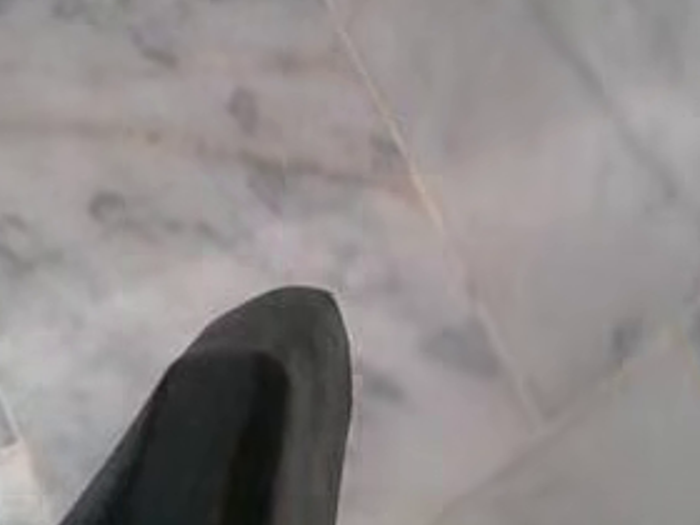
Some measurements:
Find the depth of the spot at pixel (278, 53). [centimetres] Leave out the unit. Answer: 69.0
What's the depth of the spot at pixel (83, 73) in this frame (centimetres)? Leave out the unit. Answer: 71.3
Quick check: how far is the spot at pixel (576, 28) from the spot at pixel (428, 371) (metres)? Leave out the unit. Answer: 0.245
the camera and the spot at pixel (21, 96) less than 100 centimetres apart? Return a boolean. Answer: true
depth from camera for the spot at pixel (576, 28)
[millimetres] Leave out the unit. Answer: 657
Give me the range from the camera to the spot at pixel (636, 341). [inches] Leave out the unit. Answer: 24.5
